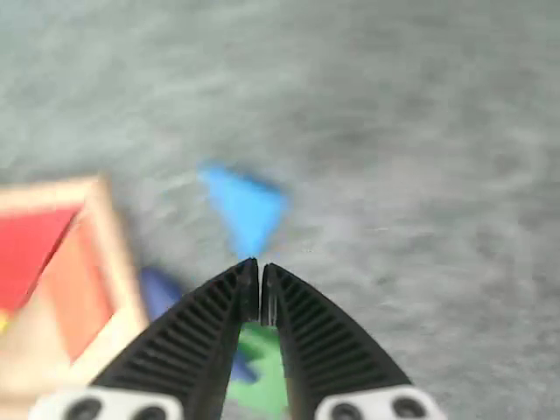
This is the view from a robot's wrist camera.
What's the camera depth reading for point [457, 341] in cm? Leave out the unit.

17.4

what is distance of point [197, 52] to the camera
I need it in cm. Leave out the unit.

14.5

Check: point [411, 104] nearer than 30 cm to camera? (Y/N)

Y

What's the distance to point [388, 294] from the camera position in cm? Leave out the unit.

16.9

depth from camera for point [410, 215]
I need it in cm. Leave out the unit.

15.8

